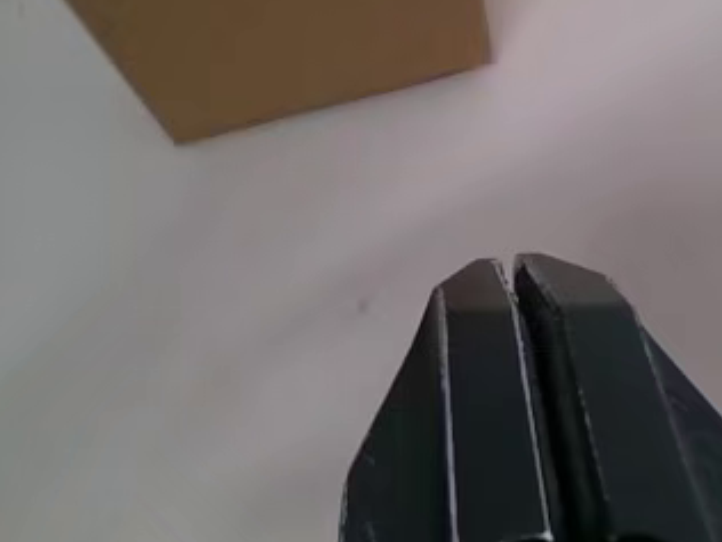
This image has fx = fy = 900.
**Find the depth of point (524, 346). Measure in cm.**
Point (524, 346) sits about 7.3 cm away.

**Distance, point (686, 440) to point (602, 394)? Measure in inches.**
It comes to 0.3 in.

